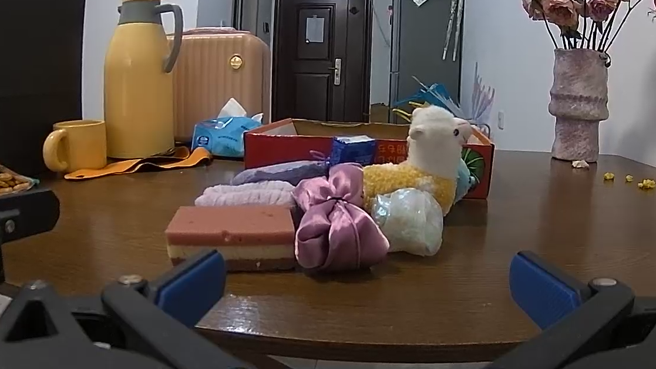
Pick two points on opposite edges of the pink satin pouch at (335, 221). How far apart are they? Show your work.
Physical span ~ 5.6 cm
Edges: (296, 236), (365, 211)
Span in the image = sqrt((365 - 296)**2 + (236 - 211)**2) = 73 px
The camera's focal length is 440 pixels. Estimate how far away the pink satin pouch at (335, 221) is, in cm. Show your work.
Depth = focal length * physical span / span in the image = 440 * 5.6 / 73 = 33.8 cm
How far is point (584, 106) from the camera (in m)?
0.833
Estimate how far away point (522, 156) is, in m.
0.894
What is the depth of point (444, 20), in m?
3.338
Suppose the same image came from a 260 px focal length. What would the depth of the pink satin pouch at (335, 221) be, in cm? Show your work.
Depth = focal length * physical span / span in the image = 260 * 5.6 / 73 = 19.9 cm
